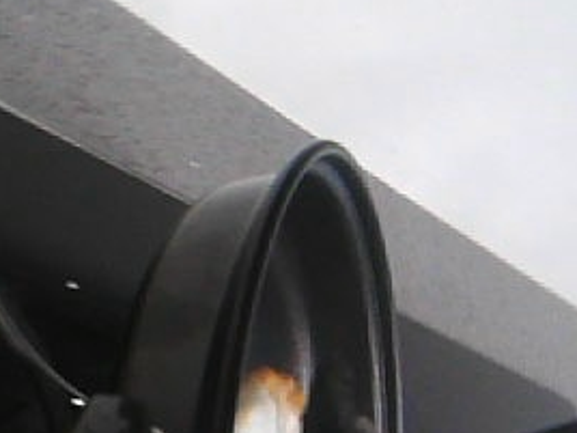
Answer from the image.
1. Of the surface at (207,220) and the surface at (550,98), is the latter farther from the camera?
yes
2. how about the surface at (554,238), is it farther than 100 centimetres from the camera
no
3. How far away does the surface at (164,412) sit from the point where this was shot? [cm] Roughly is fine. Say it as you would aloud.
fifteen centimetres
